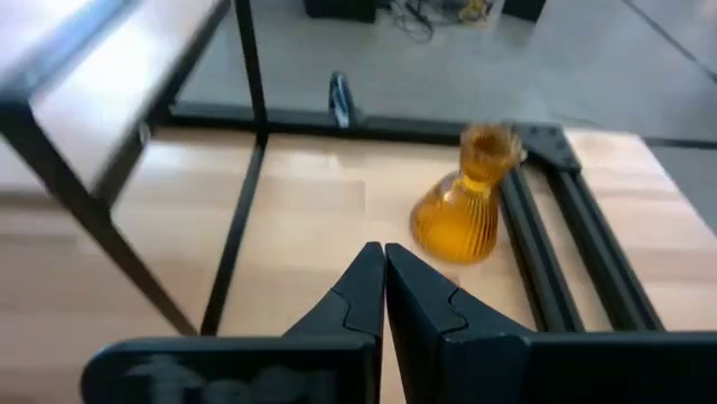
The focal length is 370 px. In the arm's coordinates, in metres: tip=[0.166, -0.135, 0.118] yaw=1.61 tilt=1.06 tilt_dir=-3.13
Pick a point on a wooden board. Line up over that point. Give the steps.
Wooden board: at (73, 308)
Spot straight below the gripper: (366, 382)
Offset right in the picture ≈ -0.188 m
Offset up in the picture ≈ 0.039 m
Picture right, in the arm's axes = (cos(yaw), sin(yaw)) = (cos(1.61), sin(1.61)) = (-0.039, 0.999)
Picture up, in the arm's axes = (-sin(yaw), cos(yaw)) = (-0.999, -0.039)
Move = offset right × picture right + offset up × picture up = -0.188 × (-0.039, 0.999) + 0.039 × (-0.999, -0.039) = (-0.032, -0.189) m
Goal = tip + move = (0.166, -0.135) + (-0.032, -0.189) = (0.134, -0.324) m
Distance to move = √((-0.032)² + (-0.189)²) = 0.192 m
Already lined up (within 0.02 m)? 0.192 ≥ 0.02, so no
